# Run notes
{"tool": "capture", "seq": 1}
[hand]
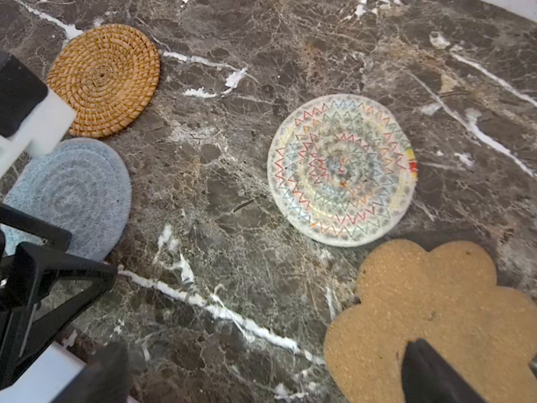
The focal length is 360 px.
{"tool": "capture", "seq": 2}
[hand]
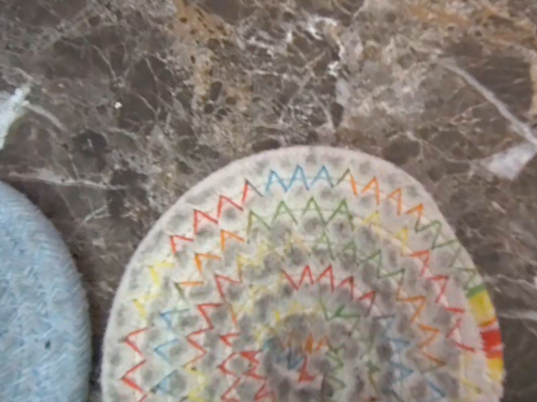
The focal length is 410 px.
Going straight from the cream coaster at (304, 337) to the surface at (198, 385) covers 30 millimeters.
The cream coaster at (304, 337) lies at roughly 110 millimeters from the camera.
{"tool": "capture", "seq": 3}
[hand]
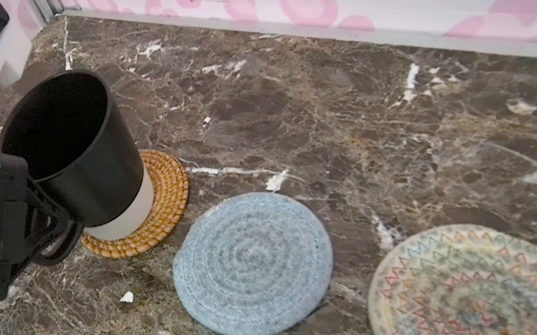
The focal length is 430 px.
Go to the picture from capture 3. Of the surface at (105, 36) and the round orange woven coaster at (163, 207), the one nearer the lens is the round orange woven coaster at (163, 207).
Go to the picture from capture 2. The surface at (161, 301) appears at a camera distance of 121 millimeters.
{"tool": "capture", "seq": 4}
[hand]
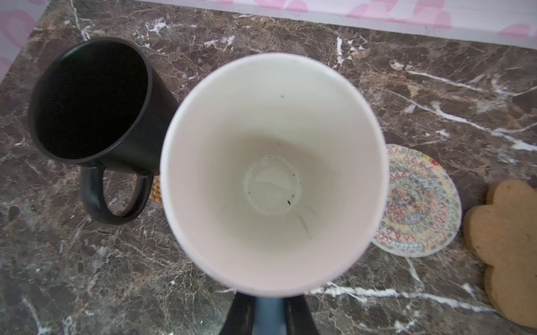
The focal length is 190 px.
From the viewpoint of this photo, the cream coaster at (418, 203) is 187 millimeters away.
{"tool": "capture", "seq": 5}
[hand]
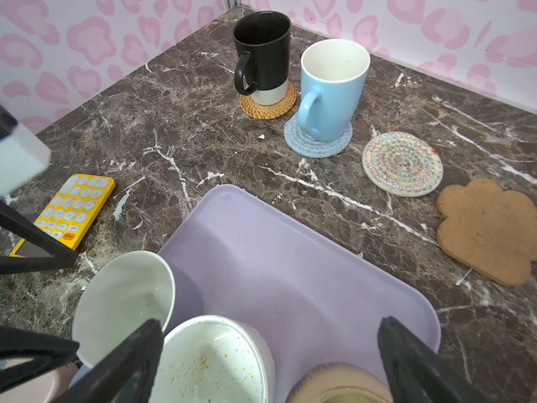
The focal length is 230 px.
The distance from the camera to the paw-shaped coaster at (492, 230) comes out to 266 millimeters.
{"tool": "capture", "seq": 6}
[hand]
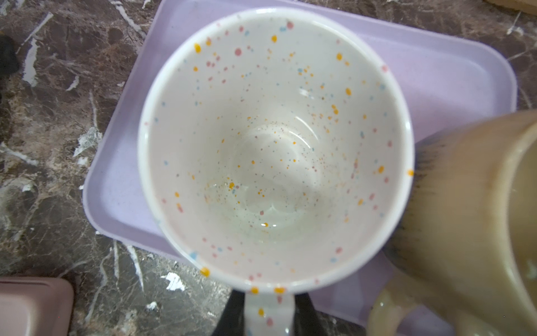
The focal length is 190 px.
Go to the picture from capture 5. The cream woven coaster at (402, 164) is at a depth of 320 millimeters.
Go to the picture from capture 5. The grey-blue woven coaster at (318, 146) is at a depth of 352 millimeters.
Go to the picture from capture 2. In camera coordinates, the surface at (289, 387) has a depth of 109 millimeters.
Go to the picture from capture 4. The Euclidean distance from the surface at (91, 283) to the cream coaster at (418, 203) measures 353 millimeters.
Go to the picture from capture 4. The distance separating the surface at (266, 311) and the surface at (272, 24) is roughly 310 millimeters.
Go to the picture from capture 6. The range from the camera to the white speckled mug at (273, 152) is 135 millimeters.
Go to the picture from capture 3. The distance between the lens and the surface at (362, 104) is 386 millimeters.
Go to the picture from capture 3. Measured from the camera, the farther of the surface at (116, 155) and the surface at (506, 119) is the surface at (506, 119).
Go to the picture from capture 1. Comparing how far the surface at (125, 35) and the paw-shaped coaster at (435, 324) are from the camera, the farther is the surface at (125, 35).
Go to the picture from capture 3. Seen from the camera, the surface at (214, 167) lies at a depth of 366 millimeters.
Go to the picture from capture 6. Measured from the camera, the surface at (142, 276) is 147 millimeters away.
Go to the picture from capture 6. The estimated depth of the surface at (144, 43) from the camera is 165 millimeters.
